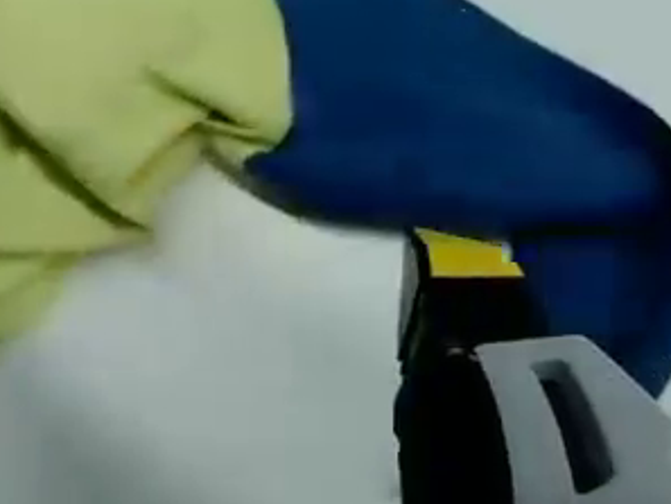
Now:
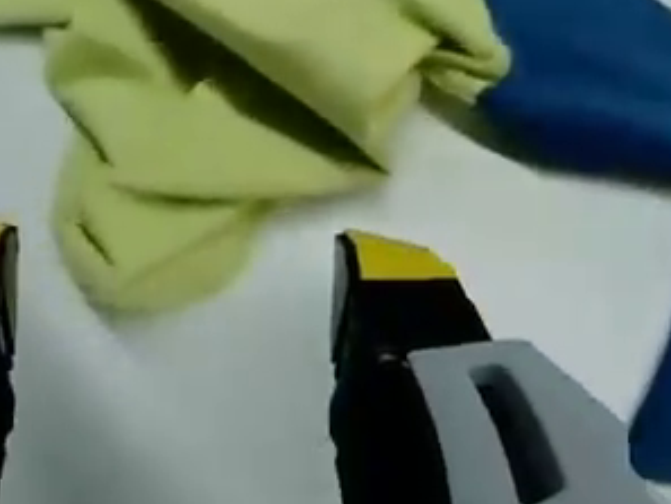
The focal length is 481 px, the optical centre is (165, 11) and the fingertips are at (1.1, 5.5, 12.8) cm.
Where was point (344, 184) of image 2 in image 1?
[116, 240]
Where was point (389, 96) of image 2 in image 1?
[147, 167]
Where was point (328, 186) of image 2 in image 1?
[104, 242]
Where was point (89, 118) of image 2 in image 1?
out of view
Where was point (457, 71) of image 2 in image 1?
[225, 137]
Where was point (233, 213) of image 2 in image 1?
[40, 264]
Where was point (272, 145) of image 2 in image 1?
[66, 207]
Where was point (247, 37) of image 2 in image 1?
[29, 121]
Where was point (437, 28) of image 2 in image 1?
[200, 100]
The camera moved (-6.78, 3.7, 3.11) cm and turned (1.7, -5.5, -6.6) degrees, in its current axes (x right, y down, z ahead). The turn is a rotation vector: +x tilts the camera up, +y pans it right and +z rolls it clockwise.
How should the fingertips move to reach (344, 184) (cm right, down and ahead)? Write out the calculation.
Same point in image 1: (116, 240)
Lens distortion: too large to triangulate
Depth: about 13.9 cm
Right of the camera: about 5.7 cm
Down from the camera: about 5.5 cm
Offset = (right, down, depth) - fingertips = (5.7, 5.5, 13.9) - (1.1, 5.5, 12.8) = (4.6, 0.0, 1.1) cm
Between the fingers? maybe
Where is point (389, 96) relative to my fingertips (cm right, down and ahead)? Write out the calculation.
Same point in image 1: (147, 167)
Lens distortion: too large to triangulate
Depth: about 13.6 cm
Right of the camera: about 7.0 cm
Down from the camera: about 2.6 cm
Offset = (right, down, depth) - fingertips = (7.0, 2.6, 13.6) - (1.1, 5.5, 12.8) = (5.9, -2.9, 0.8) cm
Between the fingers? no
